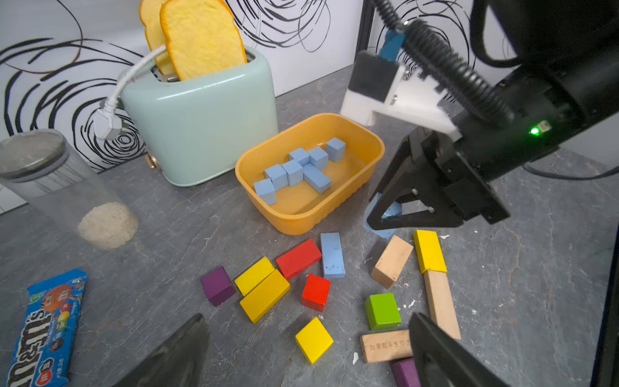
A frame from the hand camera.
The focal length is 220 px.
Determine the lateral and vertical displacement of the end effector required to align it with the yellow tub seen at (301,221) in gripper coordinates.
0.3 in to the left, 2.9 in down
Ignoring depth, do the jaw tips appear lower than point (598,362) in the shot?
no
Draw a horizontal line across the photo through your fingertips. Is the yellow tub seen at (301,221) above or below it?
above
